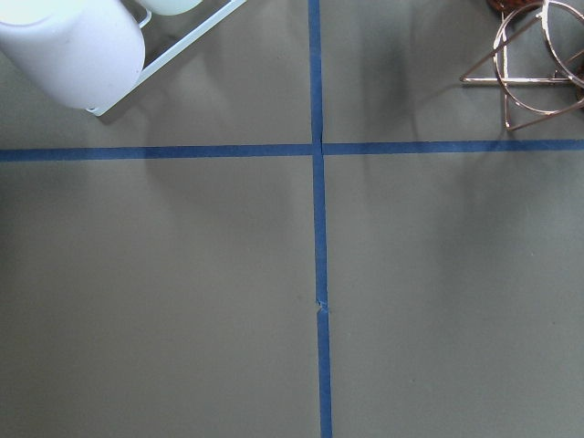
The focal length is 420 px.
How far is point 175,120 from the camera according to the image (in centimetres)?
35.9

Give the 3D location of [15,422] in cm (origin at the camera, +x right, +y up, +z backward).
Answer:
(-23.1, -16.8, -35.0)

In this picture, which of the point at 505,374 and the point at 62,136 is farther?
the point at 505,374

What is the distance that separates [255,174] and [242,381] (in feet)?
0.581

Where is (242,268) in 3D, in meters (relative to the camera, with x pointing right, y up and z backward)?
(-0.043, -0.040, -0.362)

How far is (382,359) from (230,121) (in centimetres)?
24.4

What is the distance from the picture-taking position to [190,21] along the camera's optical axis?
0.357 meters

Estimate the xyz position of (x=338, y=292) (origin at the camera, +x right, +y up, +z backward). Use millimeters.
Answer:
(40, -61, -367)

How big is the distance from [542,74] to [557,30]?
43 millimetres

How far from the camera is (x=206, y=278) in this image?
360 millimetres

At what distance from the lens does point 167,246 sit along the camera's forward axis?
35.8 centimetres

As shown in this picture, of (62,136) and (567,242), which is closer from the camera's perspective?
(62,136)

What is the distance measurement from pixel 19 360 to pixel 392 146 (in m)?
0.363

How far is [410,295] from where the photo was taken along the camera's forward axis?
0.371 meters

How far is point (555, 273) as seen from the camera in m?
0.379

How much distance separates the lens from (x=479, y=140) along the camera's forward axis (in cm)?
37.5

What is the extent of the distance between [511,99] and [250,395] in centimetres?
34.4

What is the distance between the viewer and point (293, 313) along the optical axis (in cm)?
36.5

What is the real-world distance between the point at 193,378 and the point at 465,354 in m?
0.237

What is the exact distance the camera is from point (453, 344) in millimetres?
373
